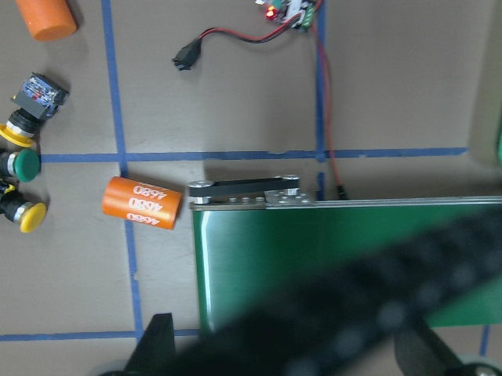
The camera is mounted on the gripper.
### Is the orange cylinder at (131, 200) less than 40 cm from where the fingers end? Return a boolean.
True

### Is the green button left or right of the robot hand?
Left

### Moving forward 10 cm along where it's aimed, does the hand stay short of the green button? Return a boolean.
True

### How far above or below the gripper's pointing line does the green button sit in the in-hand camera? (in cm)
Up: 5.9 cm

